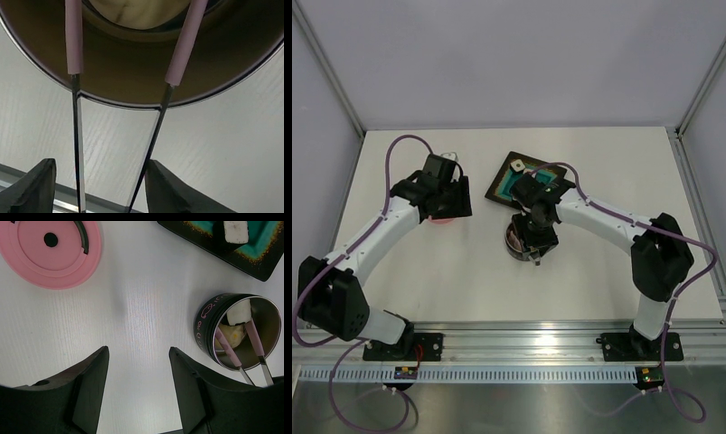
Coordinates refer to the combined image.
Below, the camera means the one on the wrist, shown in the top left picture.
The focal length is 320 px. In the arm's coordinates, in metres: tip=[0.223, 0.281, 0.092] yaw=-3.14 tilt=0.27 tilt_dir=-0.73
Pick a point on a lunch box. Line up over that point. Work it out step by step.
Lunch box: at (19, 32)
Spot straight below the gripper: (125, 76)
Error right in the picture: about -0.039 m
Error up in the picture: about 0.054 m
Picture right, in the arm's axes = (cos(yaw), sin(yaw)) = (cos(-3.14), sin(-3.14)) = (-1.000, -0.002)
Picture up, in the arm's axes = (-sin(yaw), cos(yaw)) = (0.002, -1.000)
Move = error right * picture right + error up * picture up = -0.039 * (-1.000, -0.002) + 0.054 * (0.002, -1.000) = (0.039, -0.054) m
Goal = tip + move = (0.223, 0.281) + (0.039, -0.054) = (0.262, 0.227) m
Length of the move = sqrt(0.039^2 + (-0.054)^2) = 0.067 m
Already lined up (within 0.02 m)? 0.067 >= 0.02, so no
